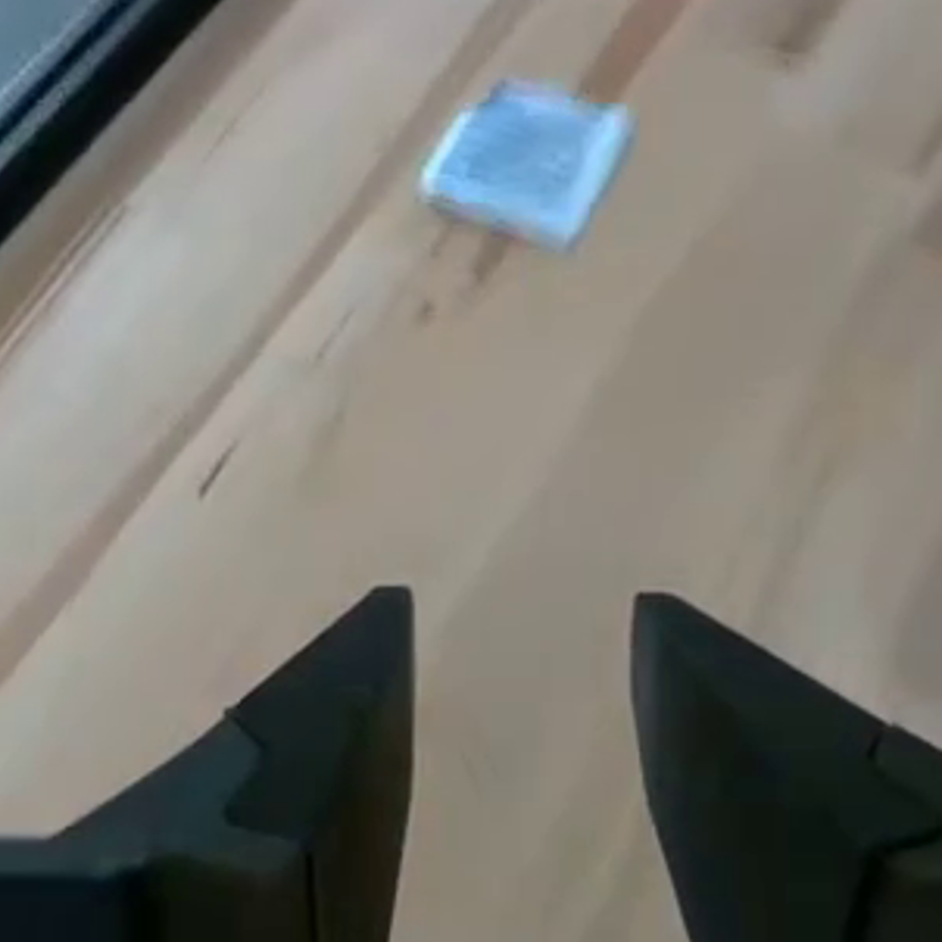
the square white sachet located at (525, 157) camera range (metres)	0.304
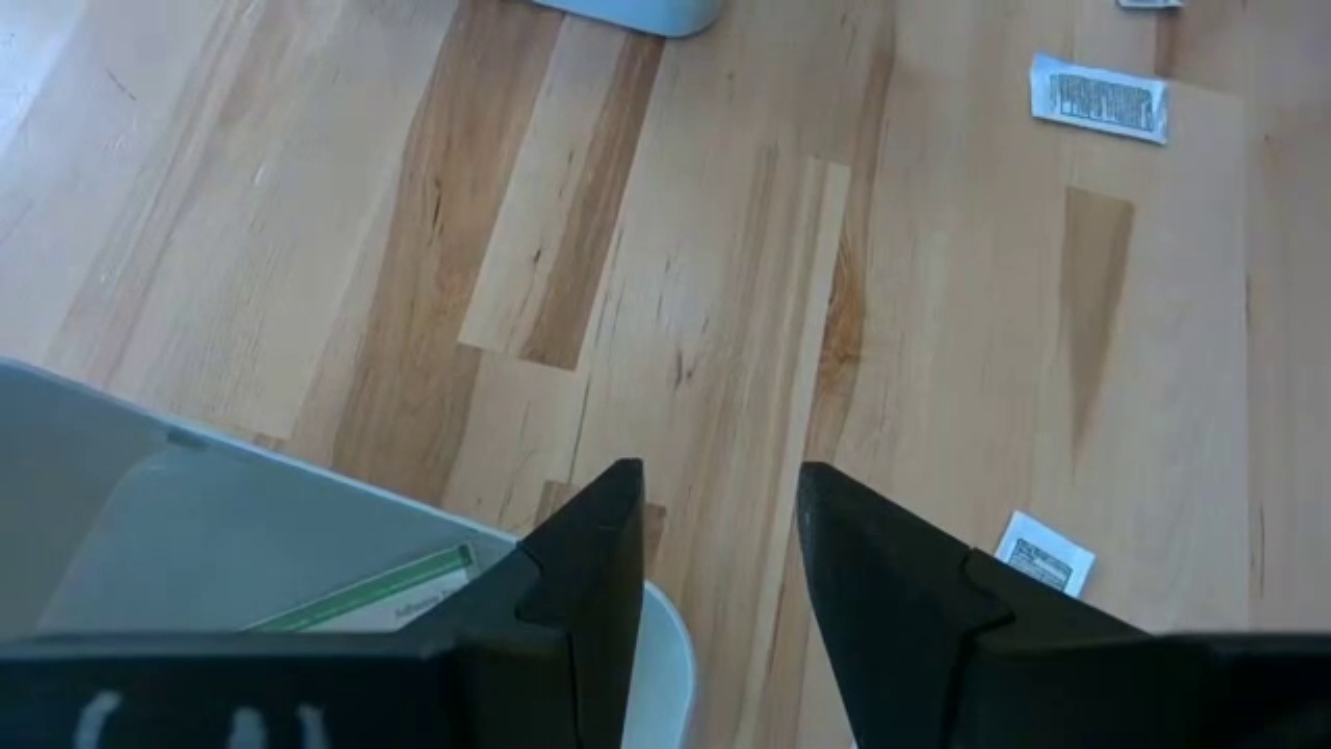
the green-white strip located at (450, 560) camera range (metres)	0.221
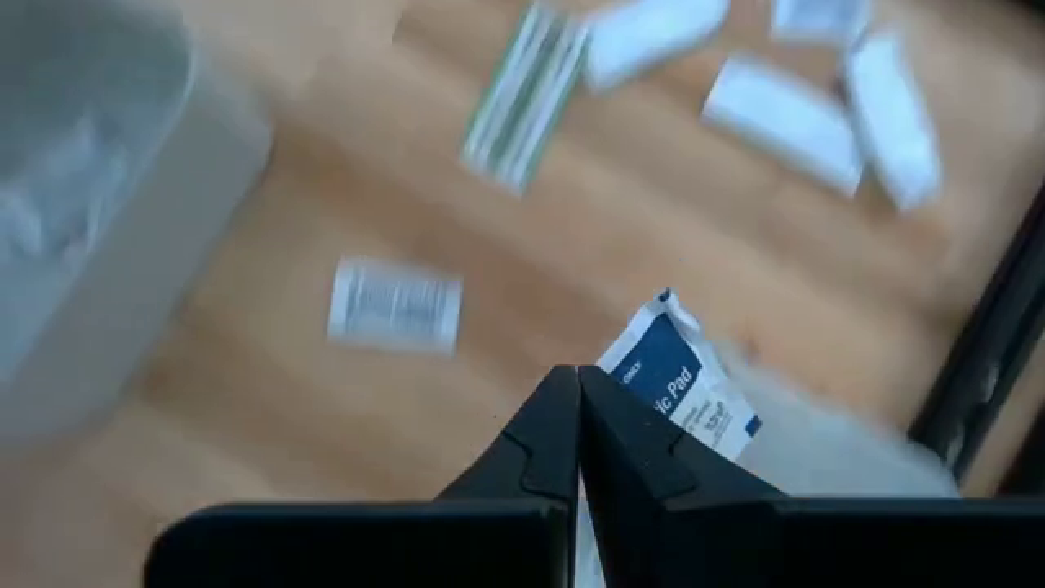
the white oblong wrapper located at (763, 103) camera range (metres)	0.271
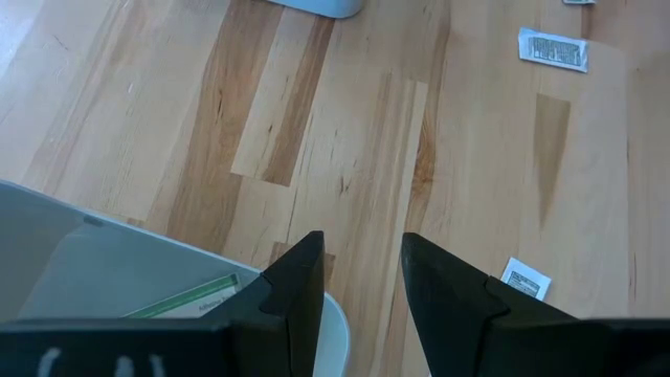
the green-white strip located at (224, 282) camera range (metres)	0.221
